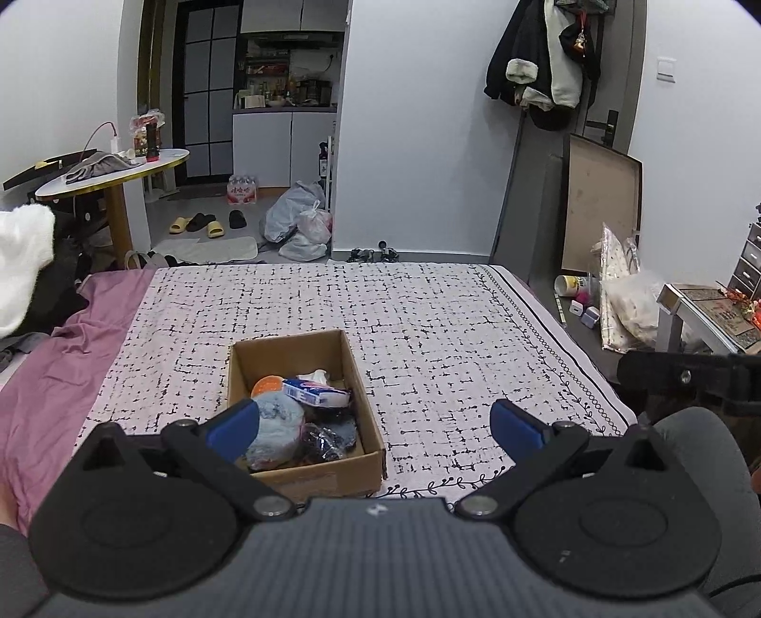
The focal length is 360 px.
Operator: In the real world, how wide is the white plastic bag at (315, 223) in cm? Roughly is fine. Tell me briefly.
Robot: It's about 19 centimetres across.
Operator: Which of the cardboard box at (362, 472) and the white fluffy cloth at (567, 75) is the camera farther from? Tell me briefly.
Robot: The white fluffy cloth is deeper.
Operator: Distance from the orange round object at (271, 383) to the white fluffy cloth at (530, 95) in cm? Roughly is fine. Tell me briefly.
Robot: It comes to 138 centimetres.
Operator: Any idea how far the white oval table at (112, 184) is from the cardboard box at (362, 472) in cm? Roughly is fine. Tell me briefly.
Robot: ~90 centimetres
